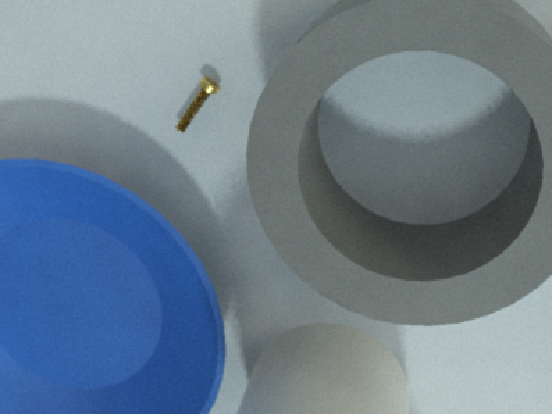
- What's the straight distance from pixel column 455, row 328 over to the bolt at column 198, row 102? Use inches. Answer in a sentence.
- I'd say 5.2 inches.
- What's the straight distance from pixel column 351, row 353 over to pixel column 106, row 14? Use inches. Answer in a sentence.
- I'd say 6.1 inches.
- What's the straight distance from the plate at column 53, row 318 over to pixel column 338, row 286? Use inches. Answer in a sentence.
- I'd say 5.5 inches.
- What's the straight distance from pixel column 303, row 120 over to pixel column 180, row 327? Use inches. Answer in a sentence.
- I'd say 4.8 inches.
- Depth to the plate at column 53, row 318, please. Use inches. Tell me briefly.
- Roughly 14.7 inches.
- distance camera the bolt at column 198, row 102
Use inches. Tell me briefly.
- About 12.8 inches.
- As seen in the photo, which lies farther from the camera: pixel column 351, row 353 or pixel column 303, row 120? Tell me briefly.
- pixel column 351, row 353
